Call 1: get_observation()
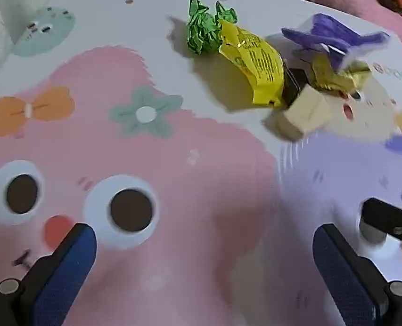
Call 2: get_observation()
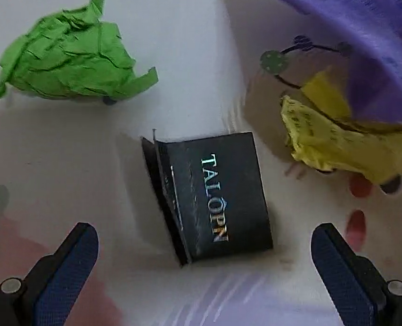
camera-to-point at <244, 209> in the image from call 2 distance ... 137 mm
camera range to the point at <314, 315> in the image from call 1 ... 221 mm
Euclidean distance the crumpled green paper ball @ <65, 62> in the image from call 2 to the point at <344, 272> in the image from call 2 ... 157 mm
